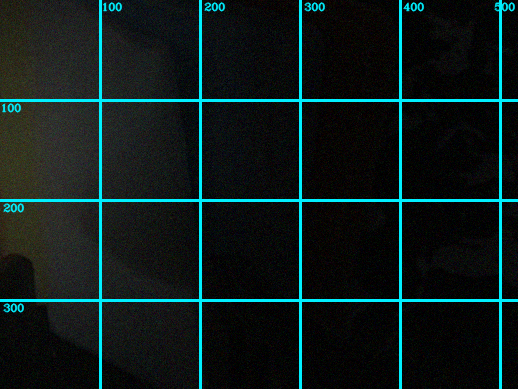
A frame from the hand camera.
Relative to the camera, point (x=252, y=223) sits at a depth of 14.1 centimetres.
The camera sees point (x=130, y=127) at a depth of 14.2 centimetres.
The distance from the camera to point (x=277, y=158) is 13.4 centimetres.
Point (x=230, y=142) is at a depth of 13.3 centimetres.
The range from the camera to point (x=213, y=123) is 13.3 centimetres.
